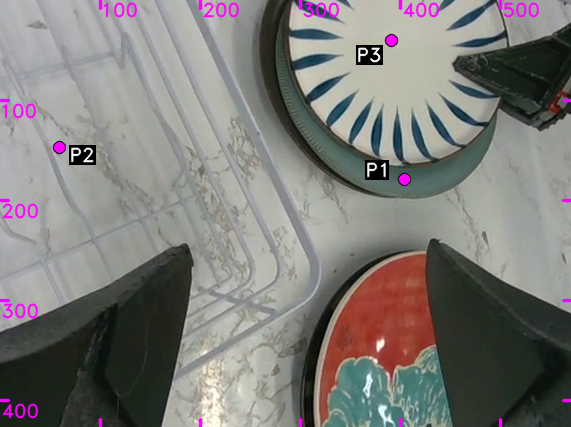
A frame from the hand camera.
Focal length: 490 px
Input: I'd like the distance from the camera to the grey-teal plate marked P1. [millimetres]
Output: Roughly 407 millimeters
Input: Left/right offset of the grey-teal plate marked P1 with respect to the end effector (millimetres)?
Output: Right by 80 millimeters
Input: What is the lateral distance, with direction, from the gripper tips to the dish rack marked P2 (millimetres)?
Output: Left by 165 millimeters
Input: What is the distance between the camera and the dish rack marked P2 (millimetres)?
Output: Roughly 318 millimeters
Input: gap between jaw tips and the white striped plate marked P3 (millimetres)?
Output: Roughly 317 millimeters
